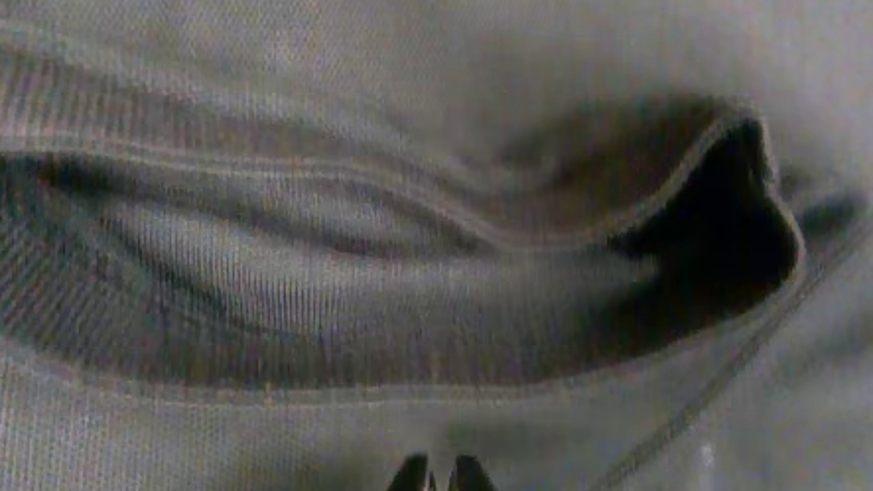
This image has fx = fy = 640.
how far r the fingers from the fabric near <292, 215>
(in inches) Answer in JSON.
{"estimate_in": 2}
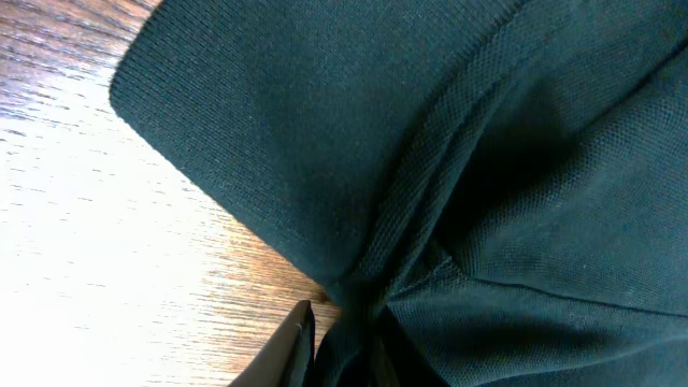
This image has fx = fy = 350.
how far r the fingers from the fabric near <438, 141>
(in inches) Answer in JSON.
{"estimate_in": 2}
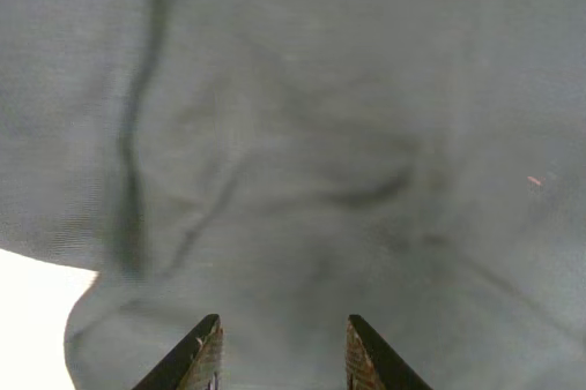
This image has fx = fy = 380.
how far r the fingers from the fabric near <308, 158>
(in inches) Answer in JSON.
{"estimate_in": 6}
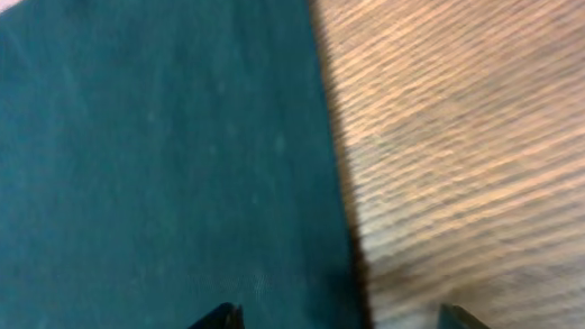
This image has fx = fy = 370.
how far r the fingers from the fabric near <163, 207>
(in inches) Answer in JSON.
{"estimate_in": 4}
